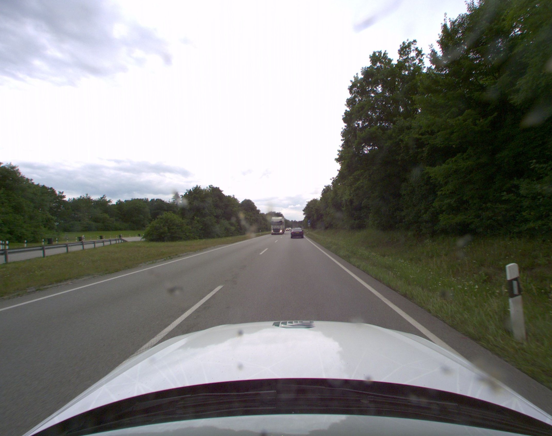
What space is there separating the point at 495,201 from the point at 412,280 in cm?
535

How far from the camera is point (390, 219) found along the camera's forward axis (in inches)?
702

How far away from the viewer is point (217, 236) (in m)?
57.2

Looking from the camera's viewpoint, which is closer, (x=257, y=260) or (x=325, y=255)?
(x=257, y=260)

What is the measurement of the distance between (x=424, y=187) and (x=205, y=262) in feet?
36.0

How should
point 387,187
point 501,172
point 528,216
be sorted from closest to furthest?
point 528,216 → point 501,172 → point 387,187

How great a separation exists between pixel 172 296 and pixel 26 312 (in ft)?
8.09

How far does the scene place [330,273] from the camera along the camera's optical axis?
813cm

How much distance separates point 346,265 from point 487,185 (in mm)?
6148

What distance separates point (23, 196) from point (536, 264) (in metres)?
59.7

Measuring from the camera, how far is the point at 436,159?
38.9ft

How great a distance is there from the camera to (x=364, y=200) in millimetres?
24003

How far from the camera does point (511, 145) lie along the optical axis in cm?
806

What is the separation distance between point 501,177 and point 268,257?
1006 cm

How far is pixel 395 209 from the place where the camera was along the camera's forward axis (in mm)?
16778

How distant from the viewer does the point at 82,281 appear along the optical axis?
7.88 meters

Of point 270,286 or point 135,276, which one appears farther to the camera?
point 135,276

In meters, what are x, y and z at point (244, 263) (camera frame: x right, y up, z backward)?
(-1.34, -1.95, -10.86)

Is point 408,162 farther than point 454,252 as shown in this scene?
Yes

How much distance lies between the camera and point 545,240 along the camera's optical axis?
6731 mm

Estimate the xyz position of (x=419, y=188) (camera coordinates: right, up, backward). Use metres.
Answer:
(7.17, 1.43, -12.22)

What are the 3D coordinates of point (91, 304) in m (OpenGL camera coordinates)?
(-3.81, -1.77, -5.37)

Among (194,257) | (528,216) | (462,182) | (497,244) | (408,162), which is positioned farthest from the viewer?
(408,162)
